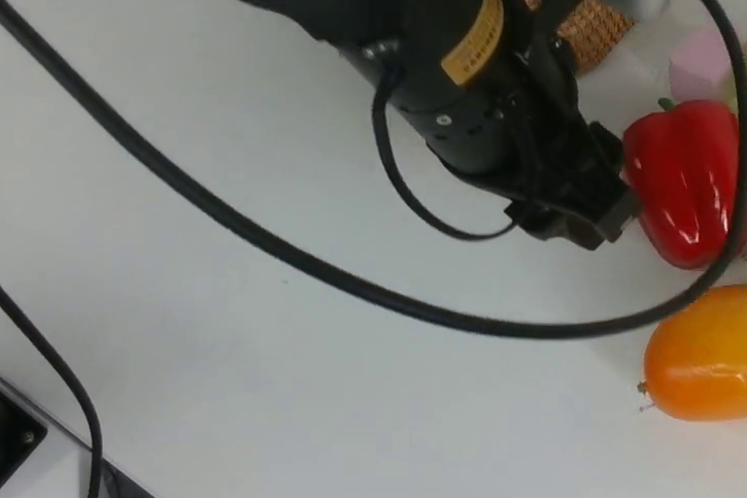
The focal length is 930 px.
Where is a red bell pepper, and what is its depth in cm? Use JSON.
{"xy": [678, 142], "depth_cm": 49.3}
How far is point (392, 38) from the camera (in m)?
0.298
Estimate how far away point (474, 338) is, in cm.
53.7
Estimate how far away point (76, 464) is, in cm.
56.3
